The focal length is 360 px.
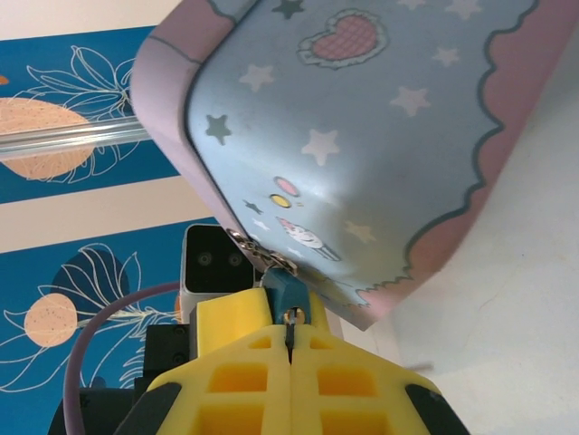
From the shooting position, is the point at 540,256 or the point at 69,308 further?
the point at 69,308

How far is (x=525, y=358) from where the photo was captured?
0.196 meters

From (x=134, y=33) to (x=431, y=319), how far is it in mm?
595

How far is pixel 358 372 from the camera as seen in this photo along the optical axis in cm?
7.1

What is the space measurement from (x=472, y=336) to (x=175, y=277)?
2.040 feet

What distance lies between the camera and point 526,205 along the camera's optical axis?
0.176 m

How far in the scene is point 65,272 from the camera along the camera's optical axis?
73.5 centimetres

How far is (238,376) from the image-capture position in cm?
7.3

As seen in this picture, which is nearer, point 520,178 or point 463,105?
point 463,105

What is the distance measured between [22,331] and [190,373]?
83.9 cm

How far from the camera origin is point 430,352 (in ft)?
1.027

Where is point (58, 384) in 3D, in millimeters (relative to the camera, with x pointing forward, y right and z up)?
(684, -446, -325)

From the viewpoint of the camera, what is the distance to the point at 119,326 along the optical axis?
716 millimetres

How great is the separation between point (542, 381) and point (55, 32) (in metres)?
0.705

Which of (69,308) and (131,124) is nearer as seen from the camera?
(69,308)

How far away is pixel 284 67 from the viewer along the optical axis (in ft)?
0.231

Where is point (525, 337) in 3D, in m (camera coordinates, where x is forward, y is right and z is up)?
(0.193, 0.130, -0.066)

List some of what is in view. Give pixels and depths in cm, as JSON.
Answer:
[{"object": "key", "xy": [289, 332], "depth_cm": 8.5}, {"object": "padlock", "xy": [283, 289], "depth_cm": 11.7}]
